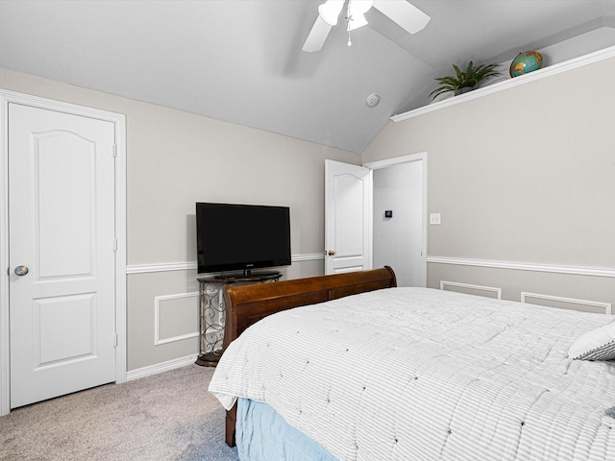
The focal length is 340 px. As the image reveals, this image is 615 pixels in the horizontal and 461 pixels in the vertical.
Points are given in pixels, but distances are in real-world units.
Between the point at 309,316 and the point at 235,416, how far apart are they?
2.30 ft

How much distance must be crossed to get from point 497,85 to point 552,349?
2.67m

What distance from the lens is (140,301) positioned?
9.11 feet

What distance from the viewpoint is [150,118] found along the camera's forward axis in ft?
9.19

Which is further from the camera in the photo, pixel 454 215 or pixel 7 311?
pixel 454 215

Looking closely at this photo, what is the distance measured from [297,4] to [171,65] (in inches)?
41.9

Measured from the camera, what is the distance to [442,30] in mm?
2939

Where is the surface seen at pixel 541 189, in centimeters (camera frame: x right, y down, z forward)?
(200, -35, 287)

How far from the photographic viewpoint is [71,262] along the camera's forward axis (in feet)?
8.06

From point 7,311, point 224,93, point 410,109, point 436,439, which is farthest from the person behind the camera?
point 410,109

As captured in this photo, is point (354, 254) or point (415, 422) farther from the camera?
point (354, 254)

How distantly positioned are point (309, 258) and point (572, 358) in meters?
2.92

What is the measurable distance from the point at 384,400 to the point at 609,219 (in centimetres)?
259

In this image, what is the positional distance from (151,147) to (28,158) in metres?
0.82

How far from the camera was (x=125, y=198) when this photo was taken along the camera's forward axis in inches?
105

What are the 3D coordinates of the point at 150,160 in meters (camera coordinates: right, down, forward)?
(-1.31, -0.58, 2.80)

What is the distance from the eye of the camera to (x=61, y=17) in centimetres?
210

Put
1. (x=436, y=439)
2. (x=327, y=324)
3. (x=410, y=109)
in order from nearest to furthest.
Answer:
1. (x=436, y=439)
2. (x=327, y=324)
3. (x=410, y=109)

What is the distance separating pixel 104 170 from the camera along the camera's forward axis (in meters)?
2.58

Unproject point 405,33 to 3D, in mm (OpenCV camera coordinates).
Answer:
(877, -1757, 2990)

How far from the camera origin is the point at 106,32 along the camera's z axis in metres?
2.26

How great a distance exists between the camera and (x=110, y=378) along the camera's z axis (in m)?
2.62

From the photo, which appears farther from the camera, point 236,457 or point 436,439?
point 236,457
